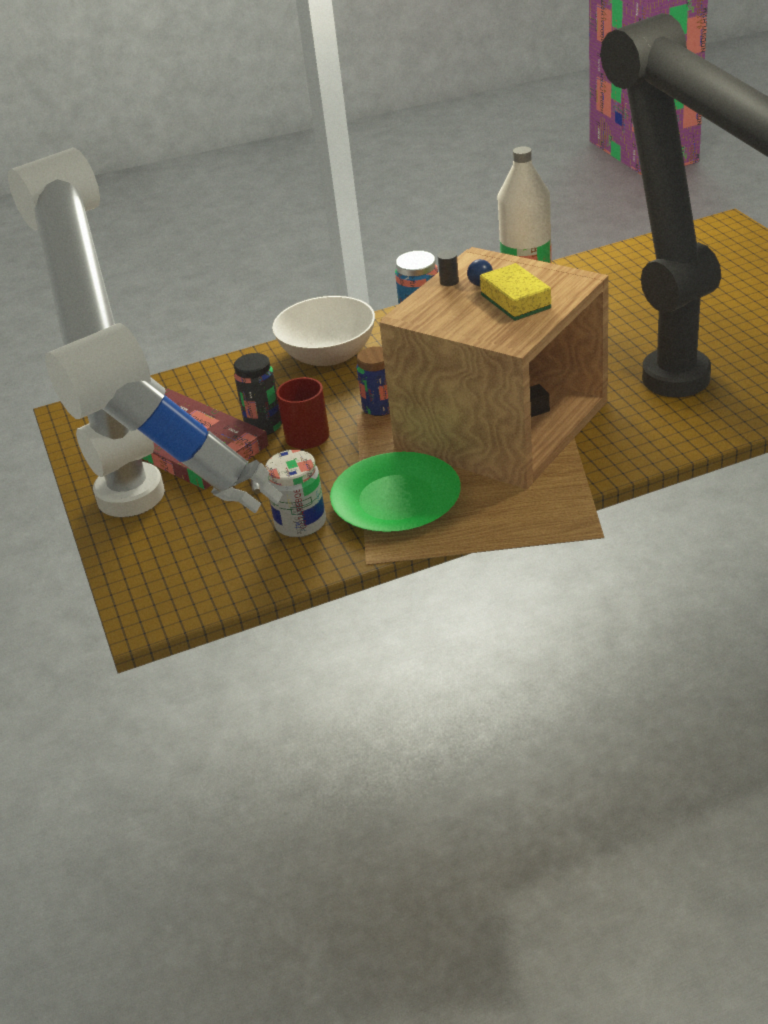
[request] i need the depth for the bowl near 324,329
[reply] Roughly 2.26 meters.
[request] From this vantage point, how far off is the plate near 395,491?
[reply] Roughly 1.87 meters.
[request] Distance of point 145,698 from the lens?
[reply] Roughly 2.54 meters.
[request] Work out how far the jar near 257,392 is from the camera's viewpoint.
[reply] Roughly 1.98 meters.
